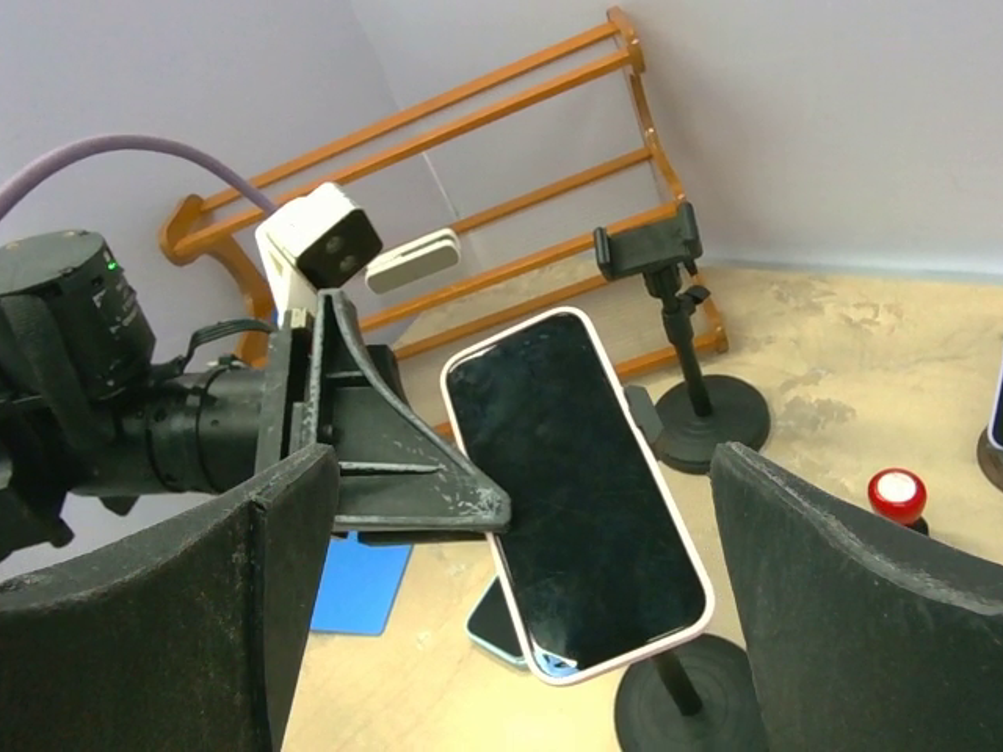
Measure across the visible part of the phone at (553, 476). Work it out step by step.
Actual span ≈ 14.5 cm
Edge pixels: (492, 337), (634, 660)
Apparent span = √((634 - 492)² + (660 - 337)²) = 353 px
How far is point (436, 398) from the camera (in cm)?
80.9
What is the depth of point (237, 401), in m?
0.287
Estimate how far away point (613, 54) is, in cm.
58.8
